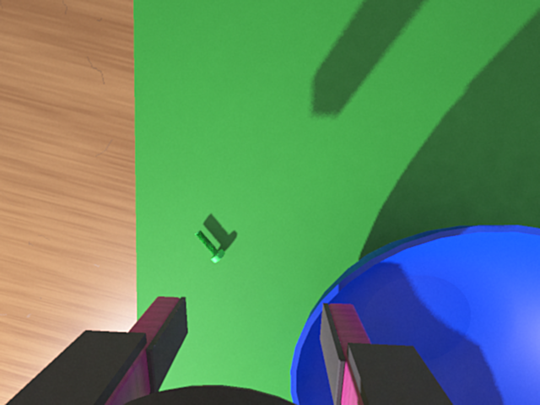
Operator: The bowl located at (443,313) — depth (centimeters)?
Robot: 16.1 centimeters.
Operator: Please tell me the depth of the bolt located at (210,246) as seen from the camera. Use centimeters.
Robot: 15.8 centimeters.
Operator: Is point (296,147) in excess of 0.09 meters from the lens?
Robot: Yep.
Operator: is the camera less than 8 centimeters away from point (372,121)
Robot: Nope.
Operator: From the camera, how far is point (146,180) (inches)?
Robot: 6.2 inches.
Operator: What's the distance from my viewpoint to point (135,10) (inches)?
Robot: 5.2 inches.
